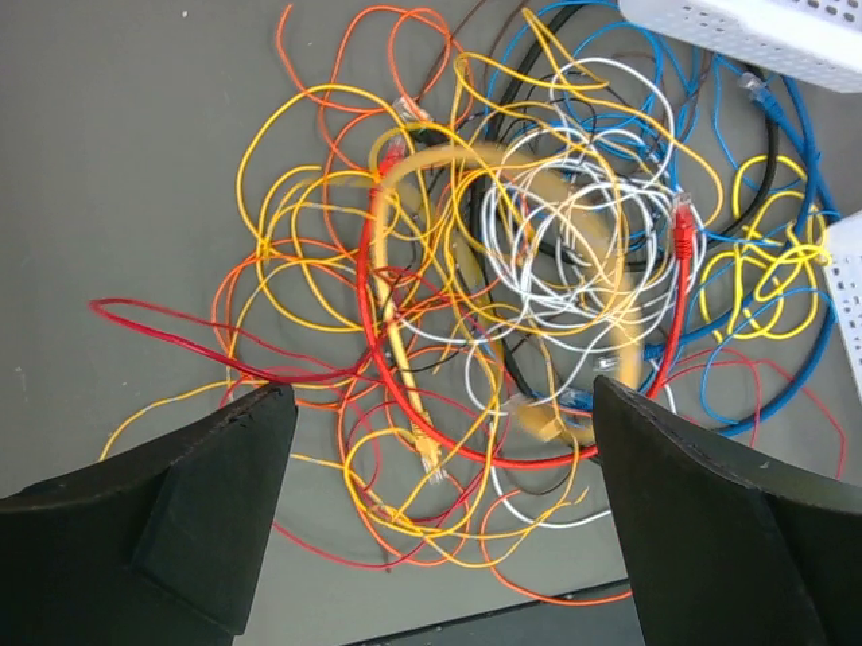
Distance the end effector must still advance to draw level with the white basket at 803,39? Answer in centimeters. 19.8 centimeters
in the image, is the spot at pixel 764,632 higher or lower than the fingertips lower
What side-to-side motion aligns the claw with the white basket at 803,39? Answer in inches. 7.1 inches to the right
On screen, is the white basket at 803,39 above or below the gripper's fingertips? above
